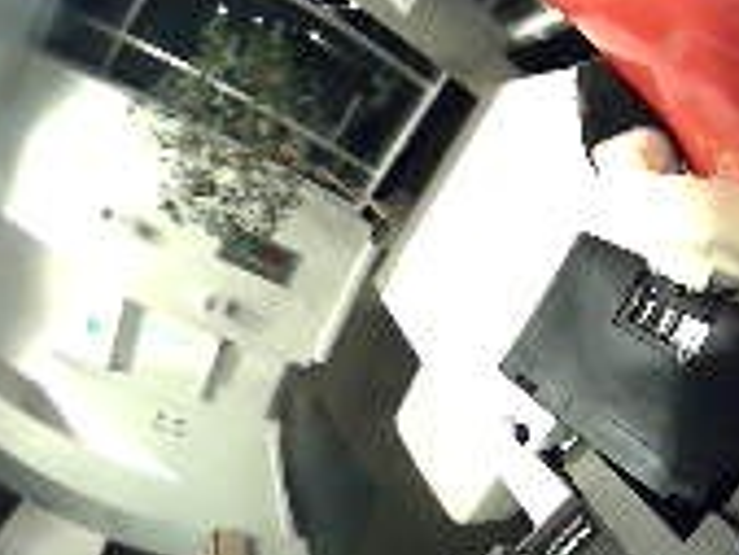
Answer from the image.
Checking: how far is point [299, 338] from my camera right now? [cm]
approx. 367.3 cm

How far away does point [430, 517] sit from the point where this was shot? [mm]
approx. 1433 mm

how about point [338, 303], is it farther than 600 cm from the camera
no

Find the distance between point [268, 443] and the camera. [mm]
approx. 3812 mm

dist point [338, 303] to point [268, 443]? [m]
approx. 1.960 m

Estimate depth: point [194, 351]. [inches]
approx. 144.5 in

